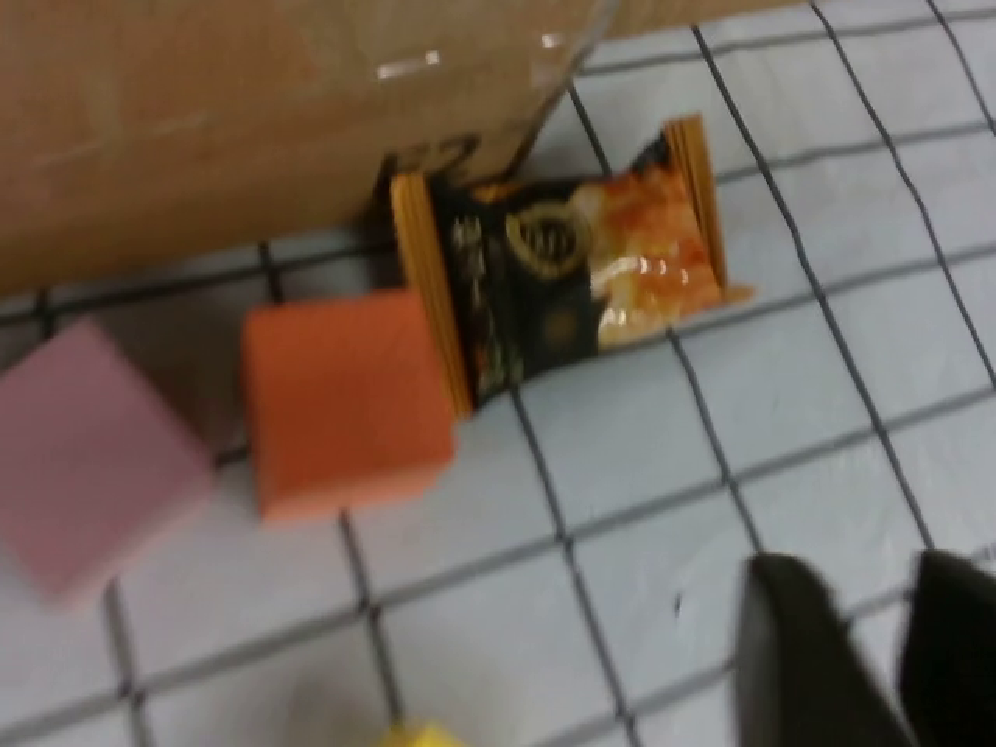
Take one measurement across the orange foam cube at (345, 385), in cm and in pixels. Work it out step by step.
Actual size ≈ 4.7 cm
Endpoints: (333, 299), (363, 505)
Size in pixels = √((363 - 333)² + (505 - 299)²) = 208 px
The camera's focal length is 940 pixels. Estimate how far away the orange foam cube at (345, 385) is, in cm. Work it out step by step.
Depth = focal length × actual size / size in pixels = 940 × 4.7 / 208 = 21.2 cm
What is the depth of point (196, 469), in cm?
19.1
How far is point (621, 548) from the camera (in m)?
0.233
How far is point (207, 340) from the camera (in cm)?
22.2
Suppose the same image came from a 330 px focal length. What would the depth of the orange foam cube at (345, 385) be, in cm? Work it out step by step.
Depth = focal length × actual size / size in pixels = 330 × 4.7 / 208 = 7.5 cm
